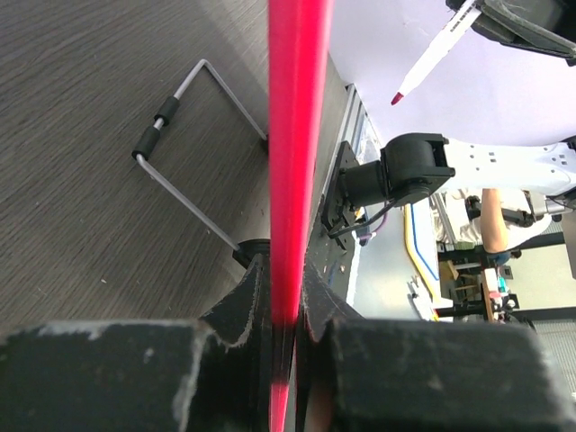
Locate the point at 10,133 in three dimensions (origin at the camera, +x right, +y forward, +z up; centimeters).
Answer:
(-14.0, 17.5, 4.2)

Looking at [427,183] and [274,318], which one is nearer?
[274,318]

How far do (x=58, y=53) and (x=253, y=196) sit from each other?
18.7 cm

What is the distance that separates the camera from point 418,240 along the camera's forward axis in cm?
88.8

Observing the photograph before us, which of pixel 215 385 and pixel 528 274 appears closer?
pixel 215 385

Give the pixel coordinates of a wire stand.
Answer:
(185,201)

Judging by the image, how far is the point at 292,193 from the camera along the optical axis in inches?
2.41

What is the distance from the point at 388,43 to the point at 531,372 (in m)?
0.734

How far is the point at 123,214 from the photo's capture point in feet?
0.720

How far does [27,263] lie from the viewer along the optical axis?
16.9 cm

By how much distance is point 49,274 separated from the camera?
6.94 inches

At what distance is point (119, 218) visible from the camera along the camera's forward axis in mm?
217

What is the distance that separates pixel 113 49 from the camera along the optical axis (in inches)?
9.46

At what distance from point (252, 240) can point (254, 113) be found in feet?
0.487

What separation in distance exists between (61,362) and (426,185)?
1.539ft

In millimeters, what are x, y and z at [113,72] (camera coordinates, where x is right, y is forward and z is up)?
(-118, 236, 98)

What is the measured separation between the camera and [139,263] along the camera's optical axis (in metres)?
0.221

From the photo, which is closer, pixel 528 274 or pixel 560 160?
pixel 560 160
